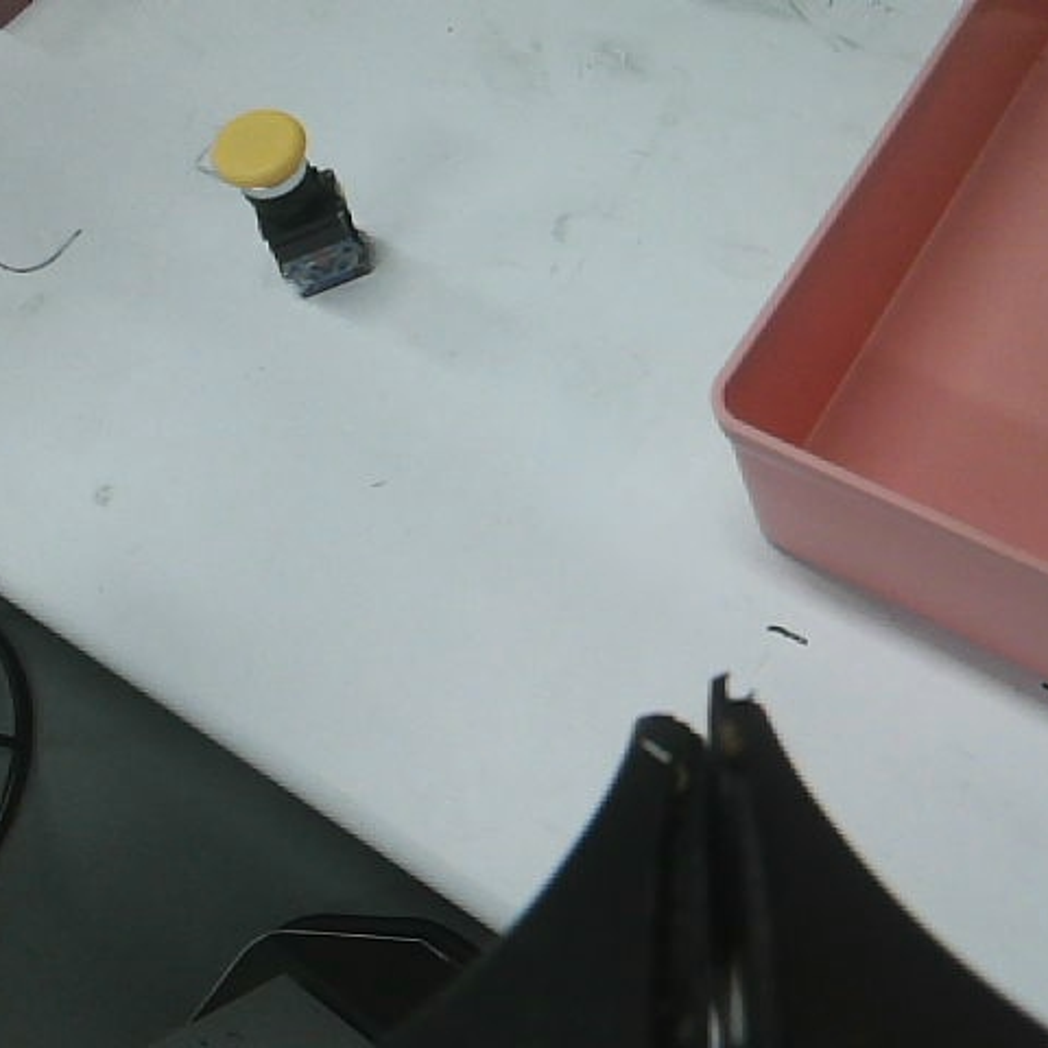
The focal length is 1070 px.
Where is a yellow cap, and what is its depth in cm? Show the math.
Location: (260, 147)
Edges: (212, 149), (304, 149)
Apparent span = 304 − 212 = 92 px
Physical span ≈ 3.7 cm
Depth = focal length × physical span / apparent span = 1070 × 3.7 / 92 = 43.0 cm
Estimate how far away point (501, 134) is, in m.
0.518
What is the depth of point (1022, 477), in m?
0.410
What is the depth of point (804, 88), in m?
0.513
